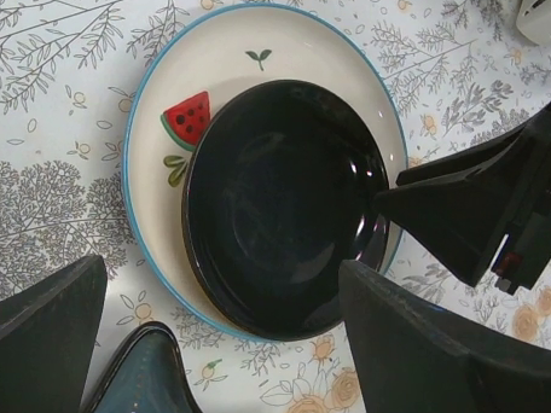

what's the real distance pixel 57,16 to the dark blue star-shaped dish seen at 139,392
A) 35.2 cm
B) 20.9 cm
B)

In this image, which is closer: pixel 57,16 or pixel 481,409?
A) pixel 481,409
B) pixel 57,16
A)

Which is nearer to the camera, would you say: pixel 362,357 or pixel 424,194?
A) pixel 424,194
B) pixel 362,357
B)

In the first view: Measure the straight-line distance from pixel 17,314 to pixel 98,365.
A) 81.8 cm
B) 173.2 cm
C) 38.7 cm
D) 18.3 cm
D)

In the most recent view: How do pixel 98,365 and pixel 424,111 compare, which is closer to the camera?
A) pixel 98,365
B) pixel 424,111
A)

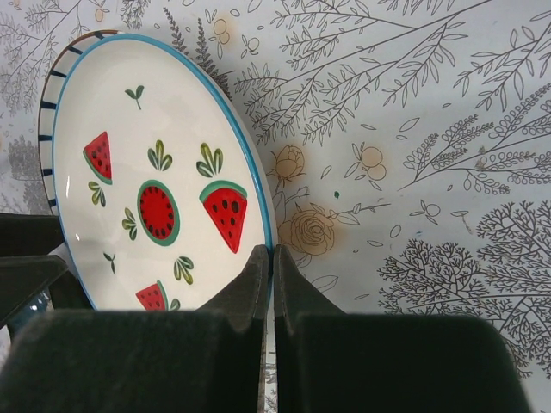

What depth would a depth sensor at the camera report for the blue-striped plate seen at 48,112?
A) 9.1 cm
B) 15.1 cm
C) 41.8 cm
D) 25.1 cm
D)

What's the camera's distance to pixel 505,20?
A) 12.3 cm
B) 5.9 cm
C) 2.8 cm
A)

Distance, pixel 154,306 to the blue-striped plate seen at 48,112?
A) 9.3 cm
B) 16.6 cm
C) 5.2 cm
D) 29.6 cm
B)

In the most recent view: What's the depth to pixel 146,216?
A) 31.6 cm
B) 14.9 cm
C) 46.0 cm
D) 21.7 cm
D)

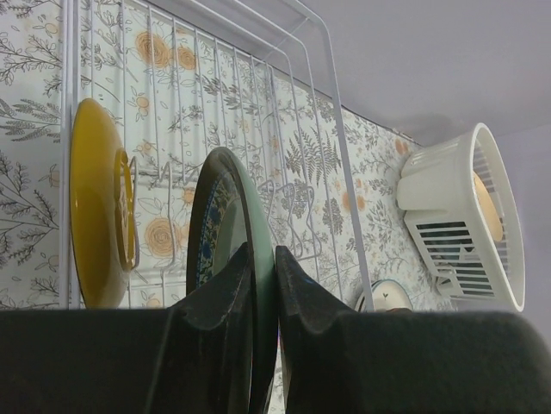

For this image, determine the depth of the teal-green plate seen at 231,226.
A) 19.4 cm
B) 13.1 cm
A)

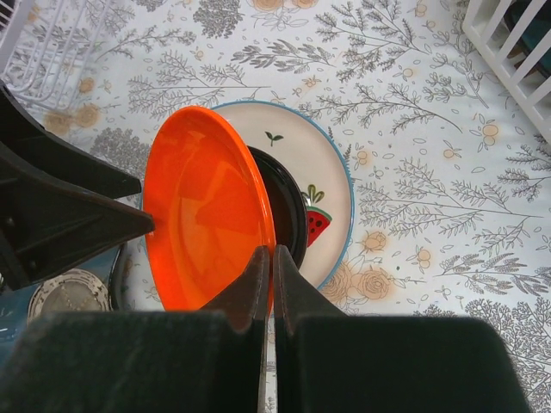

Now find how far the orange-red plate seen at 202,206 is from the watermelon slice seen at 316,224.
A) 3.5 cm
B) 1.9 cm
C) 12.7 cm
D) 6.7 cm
C)

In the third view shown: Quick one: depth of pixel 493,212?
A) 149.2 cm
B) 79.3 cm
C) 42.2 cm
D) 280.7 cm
B)

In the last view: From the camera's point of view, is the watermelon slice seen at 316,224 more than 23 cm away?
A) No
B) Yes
B)

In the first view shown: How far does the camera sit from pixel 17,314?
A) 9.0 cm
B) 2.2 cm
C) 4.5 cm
A)

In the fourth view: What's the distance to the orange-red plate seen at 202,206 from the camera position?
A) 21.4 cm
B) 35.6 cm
A)

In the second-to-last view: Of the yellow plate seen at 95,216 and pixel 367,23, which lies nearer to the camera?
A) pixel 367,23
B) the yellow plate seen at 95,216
B)

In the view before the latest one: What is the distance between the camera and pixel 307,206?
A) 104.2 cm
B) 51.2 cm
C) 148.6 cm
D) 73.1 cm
B)

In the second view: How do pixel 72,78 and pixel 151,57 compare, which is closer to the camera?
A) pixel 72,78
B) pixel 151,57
B)

